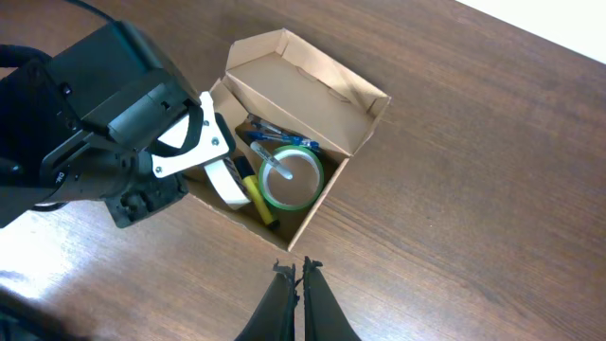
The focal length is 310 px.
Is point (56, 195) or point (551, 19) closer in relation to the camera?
point (56, 195)

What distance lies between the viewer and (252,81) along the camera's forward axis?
39.9 centimetres

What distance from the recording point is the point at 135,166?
0.248m

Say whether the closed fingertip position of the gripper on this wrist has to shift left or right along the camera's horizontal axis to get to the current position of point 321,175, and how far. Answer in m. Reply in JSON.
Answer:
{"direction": "right", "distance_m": 0.031}

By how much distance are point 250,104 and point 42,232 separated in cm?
37.6

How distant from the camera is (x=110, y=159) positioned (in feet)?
0.692

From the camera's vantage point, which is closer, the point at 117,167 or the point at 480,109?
the point at 117,167

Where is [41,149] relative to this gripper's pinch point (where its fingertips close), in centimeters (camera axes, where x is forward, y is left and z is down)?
(6.3, 13.4, -4.5)

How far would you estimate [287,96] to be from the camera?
1.355 feet

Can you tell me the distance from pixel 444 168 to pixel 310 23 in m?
0.318

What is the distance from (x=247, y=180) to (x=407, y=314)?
0.305 meters

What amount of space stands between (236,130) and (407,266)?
1.082 feet

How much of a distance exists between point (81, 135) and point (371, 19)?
0.476m

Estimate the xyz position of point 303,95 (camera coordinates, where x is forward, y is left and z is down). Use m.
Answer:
(0.432, -0.004, -0.104)

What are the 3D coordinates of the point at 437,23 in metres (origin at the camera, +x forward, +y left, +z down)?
(0.504, -0.228, -0.242)

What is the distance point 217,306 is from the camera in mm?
450

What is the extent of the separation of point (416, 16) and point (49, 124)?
52.7cm

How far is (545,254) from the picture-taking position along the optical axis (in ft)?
1.500

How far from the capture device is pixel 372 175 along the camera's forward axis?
0.473 m

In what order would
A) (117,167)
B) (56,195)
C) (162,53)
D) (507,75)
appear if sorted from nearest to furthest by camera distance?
(56,195) < (162,53) < (117,167) < (507,75)

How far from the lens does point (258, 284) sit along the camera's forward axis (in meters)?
0.454

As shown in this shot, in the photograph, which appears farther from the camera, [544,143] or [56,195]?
[544,143]

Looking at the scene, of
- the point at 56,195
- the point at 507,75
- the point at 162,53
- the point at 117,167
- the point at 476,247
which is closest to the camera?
the point at 56,195

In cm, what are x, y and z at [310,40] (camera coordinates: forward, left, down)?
(50.1, -1.6, -21.1)

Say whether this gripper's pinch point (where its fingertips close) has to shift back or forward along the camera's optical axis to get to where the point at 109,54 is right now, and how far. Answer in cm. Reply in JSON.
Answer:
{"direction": "forward", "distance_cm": 6.8}

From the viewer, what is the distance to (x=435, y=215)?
465mm

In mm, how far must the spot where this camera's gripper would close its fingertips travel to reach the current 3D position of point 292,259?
376
